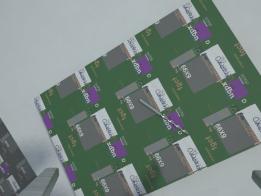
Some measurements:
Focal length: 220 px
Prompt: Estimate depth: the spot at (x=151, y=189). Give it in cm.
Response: 22.5 centimetres

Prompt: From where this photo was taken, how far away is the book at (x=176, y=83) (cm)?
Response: 22.5 centimetres

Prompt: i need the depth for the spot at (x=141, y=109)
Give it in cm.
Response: 23.2 centimetres

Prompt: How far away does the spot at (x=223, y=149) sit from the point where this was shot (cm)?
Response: 21.2 centimetres

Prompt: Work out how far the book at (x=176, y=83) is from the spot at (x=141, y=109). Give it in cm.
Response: 4.5 centimetres

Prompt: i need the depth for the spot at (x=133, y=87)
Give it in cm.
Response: 23.5 centimetres

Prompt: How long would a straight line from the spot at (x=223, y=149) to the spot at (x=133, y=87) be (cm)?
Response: 10.6 centimetres

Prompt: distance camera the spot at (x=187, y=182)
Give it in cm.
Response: 23.5 centimetres

